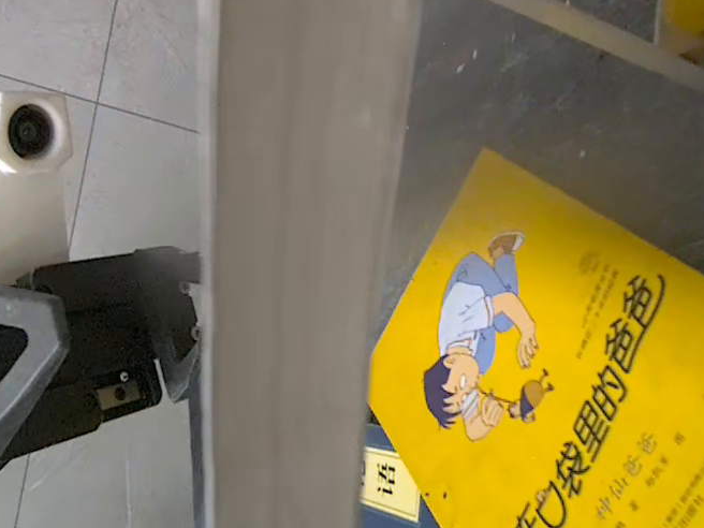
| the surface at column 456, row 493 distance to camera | 12.9 in |
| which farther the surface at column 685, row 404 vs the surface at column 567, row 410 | the surface at column 567, row 410 |
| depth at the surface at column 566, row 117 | 14.2 in |
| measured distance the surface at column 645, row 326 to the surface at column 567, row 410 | 1.7 in |
